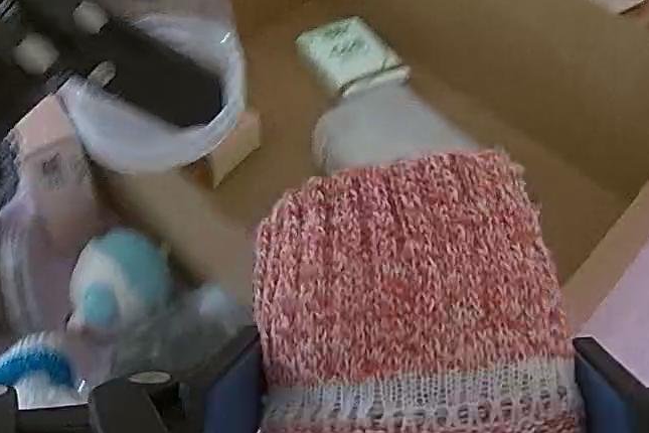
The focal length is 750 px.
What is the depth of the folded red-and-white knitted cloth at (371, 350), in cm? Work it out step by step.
Physical span ≈ 5.1 cm
Opposite edges: (262, 345), (573, 361)
Span in pixels = √((573 - 262)² + (361 - 345)²) = 311 px
Distance = focal length × physical span / span in pixels = 750 × 5.1 / 311 = 12.3 cm
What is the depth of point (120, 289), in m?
0.300
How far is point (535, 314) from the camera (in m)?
0.120
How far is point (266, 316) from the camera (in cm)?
12.4
